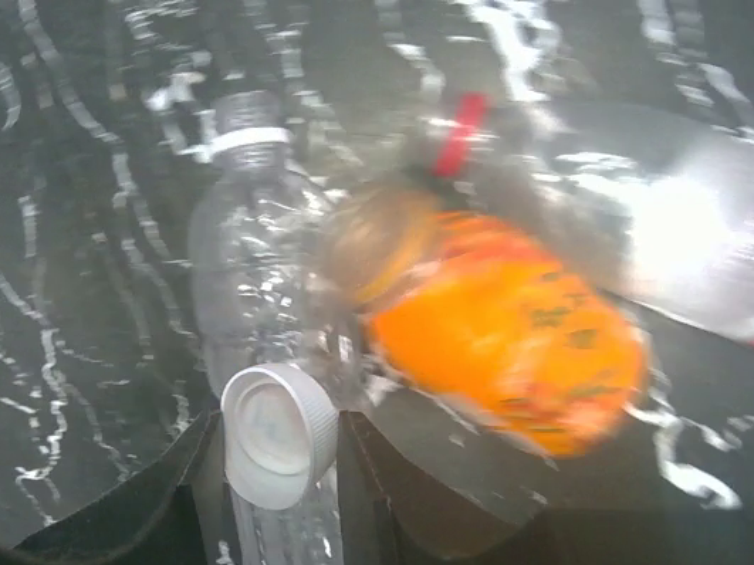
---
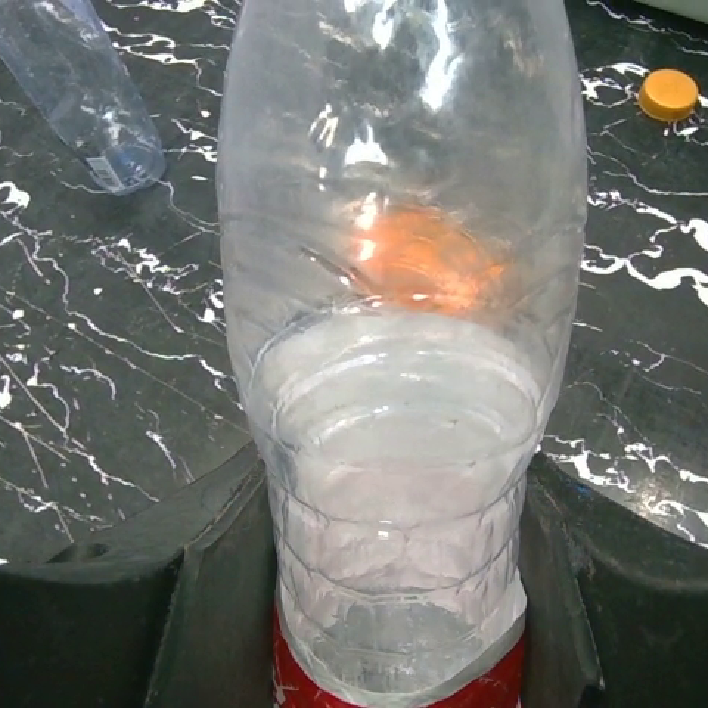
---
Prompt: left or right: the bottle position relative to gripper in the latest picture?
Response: left

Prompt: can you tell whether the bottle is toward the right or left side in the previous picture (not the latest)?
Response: right

